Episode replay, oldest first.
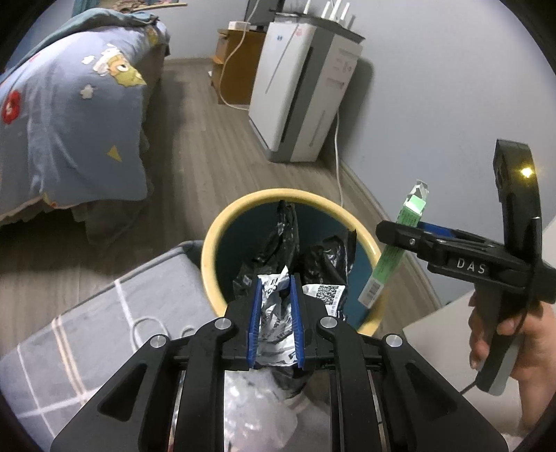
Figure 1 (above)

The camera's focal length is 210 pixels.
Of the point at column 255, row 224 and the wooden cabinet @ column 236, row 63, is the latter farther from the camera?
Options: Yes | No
Yes
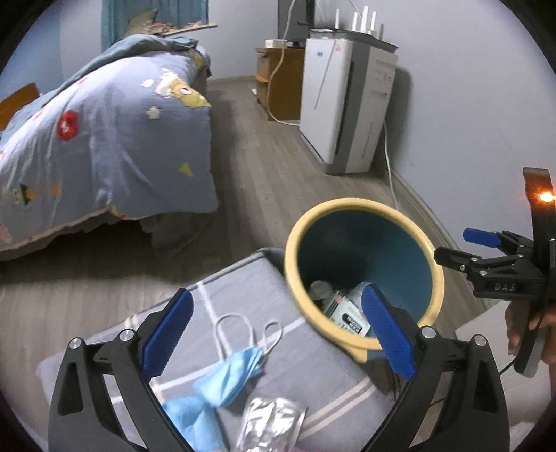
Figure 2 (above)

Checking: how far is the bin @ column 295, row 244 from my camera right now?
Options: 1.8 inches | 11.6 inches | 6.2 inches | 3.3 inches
11.6 inches
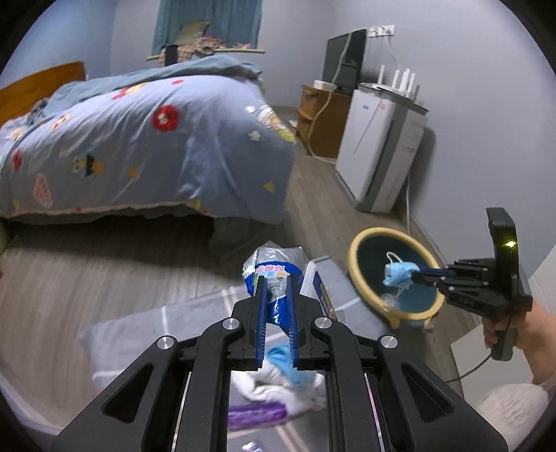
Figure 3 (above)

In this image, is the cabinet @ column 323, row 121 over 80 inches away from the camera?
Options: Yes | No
No
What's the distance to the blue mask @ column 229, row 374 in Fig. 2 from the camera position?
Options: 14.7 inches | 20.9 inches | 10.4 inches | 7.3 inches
7.3 inches
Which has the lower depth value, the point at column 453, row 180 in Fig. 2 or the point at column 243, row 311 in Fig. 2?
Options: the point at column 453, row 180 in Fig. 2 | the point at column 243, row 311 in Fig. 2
the point at column 243, row 311 in Fig. 2
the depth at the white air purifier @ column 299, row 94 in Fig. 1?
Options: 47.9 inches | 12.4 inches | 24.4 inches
24.4 inches
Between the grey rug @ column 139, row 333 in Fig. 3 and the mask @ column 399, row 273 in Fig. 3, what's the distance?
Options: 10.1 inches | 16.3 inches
16.3 inches
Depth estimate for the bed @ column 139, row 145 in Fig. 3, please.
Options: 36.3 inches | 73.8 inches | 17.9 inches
17.9 inches
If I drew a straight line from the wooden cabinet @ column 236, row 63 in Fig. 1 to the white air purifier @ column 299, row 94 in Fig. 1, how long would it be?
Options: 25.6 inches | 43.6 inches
25.6 inches
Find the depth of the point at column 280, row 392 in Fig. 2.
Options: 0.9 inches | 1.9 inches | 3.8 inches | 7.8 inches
7.8 inches
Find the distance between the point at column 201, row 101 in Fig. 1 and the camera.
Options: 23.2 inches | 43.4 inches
43.4 inches
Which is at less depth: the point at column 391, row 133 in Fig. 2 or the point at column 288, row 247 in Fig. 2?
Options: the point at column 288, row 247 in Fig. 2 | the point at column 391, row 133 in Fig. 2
the point at column 288, row 247 in Fig. 2
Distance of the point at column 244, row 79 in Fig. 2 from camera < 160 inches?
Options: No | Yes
Yes
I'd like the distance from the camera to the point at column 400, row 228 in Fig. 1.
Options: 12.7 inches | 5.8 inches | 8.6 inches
5.8 inches
